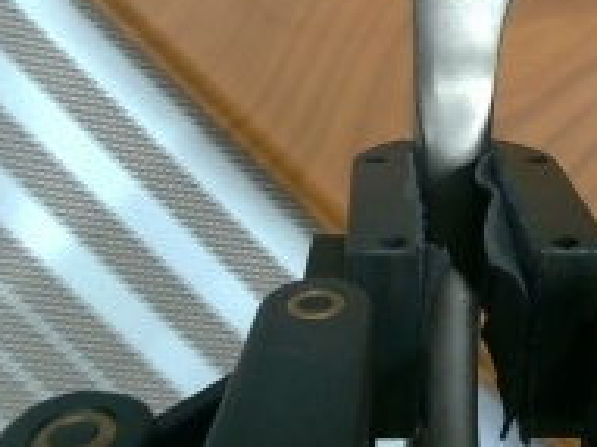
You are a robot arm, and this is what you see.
Camera distance of the point at 179,251 in cm? Answer in JSON.

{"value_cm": 20.0}

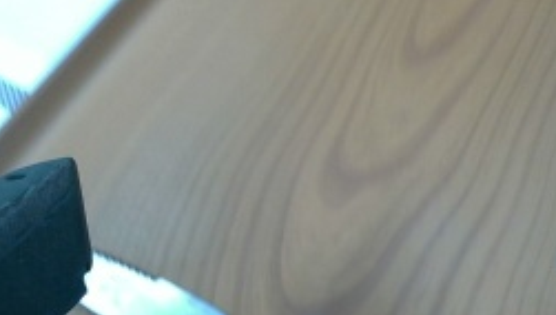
Camera distance of the point at 134,89 in cm? Answer in JSON.

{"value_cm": 20.3}

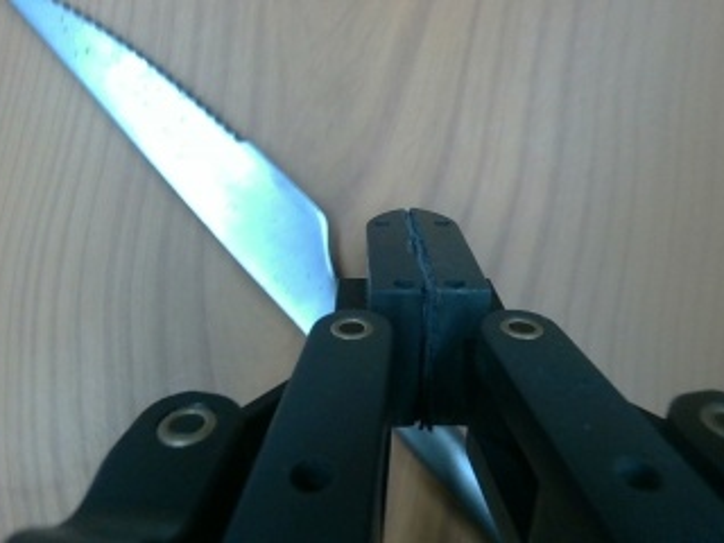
Camera distance of the point at 175,78 in cm? Answer in JSON.

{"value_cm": 12.0}

